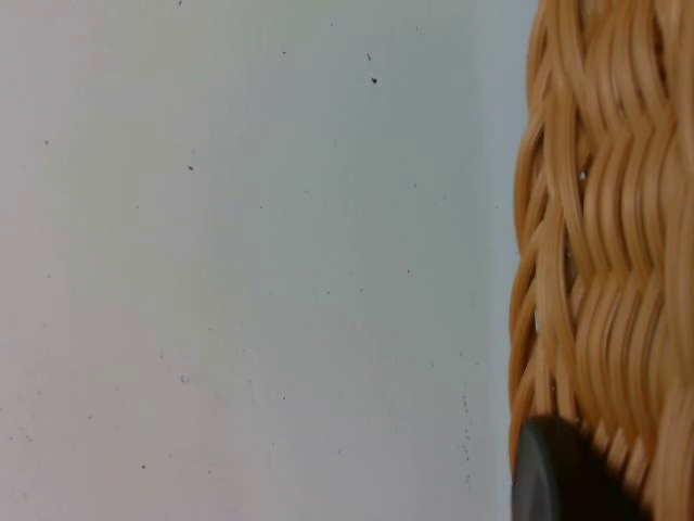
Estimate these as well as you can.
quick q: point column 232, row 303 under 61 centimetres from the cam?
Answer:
Yes
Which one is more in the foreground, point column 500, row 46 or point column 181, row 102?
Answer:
point column 181, row 102
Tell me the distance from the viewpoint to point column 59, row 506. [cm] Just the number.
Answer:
23.8
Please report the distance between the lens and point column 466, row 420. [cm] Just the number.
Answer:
31.7
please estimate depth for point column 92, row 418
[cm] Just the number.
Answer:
24.4
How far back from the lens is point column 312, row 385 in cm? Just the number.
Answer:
28.3
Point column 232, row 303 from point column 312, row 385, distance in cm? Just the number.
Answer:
5.0
